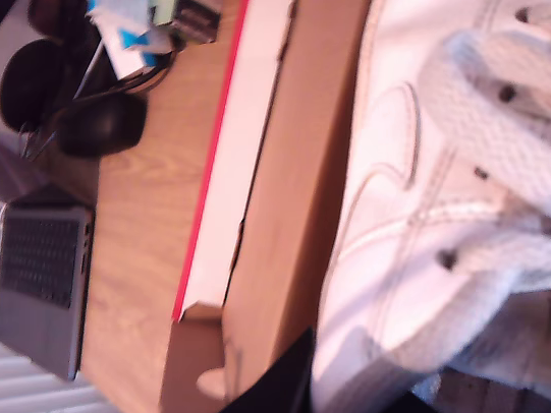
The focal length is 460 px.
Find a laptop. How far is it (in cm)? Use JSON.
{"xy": [46, 240], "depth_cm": 70.7}
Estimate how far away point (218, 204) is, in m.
0.401
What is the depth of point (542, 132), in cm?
7.9
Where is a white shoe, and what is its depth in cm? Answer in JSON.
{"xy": [458, 177], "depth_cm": 7.7}
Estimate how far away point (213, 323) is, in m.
0.420
